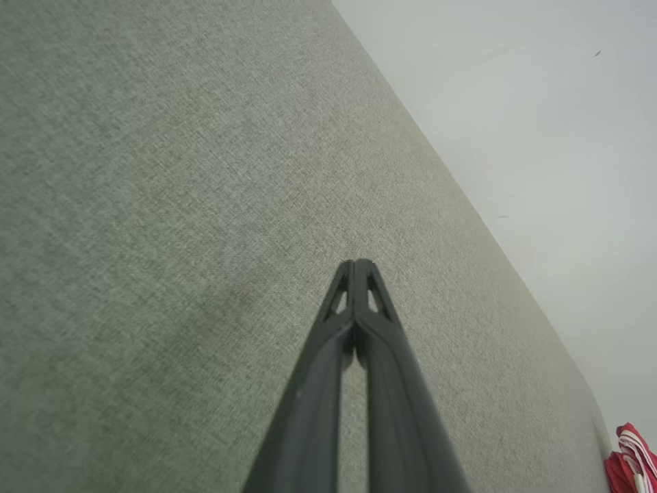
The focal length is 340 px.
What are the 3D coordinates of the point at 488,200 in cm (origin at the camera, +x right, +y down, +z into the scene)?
(30.7, -8.8, 62.4)

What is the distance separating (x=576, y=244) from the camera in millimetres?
620

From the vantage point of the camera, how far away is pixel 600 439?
42.9 centimetres

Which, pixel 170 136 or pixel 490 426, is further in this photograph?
pixel 490 426

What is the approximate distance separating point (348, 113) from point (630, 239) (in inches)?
25.62

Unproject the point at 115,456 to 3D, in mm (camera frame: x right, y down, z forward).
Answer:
(-64, 63, 102)

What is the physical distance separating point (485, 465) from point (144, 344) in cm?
21.5

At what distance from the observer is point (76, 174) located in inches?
4.47

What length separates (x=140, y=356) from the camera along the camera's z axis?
113mm

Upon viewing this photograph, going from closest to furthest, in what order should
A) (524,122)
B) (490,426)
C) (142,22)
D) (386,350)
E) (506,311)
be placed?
(386,350), (142,22), (490,426), (506,311), (524,122)

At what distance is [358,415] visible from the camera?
0.157m

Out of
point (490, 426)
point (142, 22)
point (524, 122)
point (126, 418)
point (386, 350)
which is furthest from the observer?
point (524, 122)

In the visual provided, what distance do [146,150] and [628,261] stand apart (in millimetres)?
809

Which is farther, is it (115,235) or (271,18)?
(271,18)

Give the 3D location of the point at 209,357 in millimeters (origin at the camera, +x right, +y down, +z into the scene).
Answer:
(-43, 41, 125)

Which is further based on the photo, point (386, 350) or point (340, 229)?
point (340, 229)

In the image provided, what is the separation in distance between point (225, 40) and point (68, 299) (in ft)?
0.490

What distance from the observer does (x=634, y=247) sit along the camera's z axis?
0.584 metres

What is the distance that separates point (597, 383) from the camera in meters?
0.775

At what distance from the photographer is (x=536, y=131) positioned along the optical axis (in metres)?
0.521

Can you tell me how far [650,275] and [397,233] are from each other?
2.298 feet

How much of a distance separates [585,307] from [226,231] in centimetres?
83.2

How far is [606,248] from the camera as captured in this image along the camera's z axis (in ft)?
1.975
